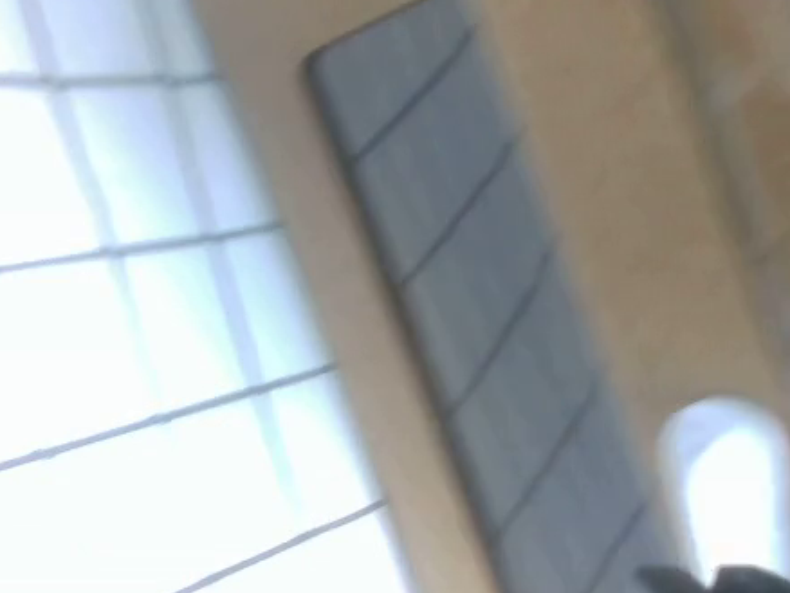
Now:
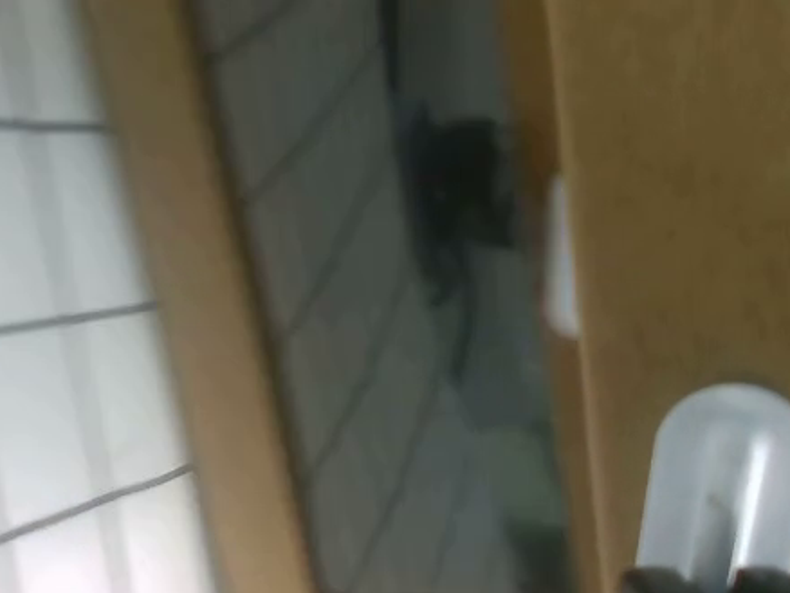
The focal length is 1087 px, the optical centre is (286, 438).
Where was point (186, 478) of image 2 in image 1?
[382, 512]
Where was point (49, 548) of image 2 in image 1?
[258, 583]
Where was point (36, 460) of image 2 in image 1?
[240, 510]
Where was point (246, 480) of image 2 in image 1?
[431, 508]
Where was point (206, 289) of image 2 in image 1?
[375, 346]
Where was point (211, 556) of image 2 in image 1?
[415, 578]
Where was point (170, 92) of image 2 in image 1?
[322, 186]
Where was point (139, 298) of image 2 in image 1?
[321, 361]
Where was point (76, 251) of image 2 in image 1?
[259, 332]
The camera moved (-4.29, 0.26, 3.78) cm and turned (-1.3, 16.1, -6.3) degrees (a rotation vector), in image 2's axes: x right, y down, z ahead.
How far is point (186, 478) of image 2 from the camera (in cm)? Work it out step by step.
In image 1: (382, 512)
Lens distortion: small
With the camera's turn undone = (382, 512) rotated by (1.3, -16.1, 6.3) degrees = (67, 481)
Shift in x = 67 - 186 = -119 px
Pixels from centre = 67 - 286 = -219 px
Depth = (focal length * move right - pixels from centre * move ahead) / shift = (1087 * (-4.29) - (-219) * 3.78) / (-119) = (-4663.23 - (-827.82)) / (-119) = -3835.41 / (-119) = 32.2 cm
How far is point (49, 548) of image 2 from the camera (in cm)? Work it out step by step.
In image 1: (258, 583)
Lens distortion: small
With the camera's turn undone = (258, 583) rotated by (1.3, -16.1, 6.3) degrees = (-73, 543)
Shift in x = -73 - 49 = -122 px
Pixels from centre = -73 - 286 = -359 px
Depth = (focal length * move right - pixels from centre * move ahead) / shift = (1087 * (-4.29) - (-359) * 3.78) / (-122) = (-4663.23 - (-1357.02)) / (-122) = -3306.21 / (-122) = 27.1 cm
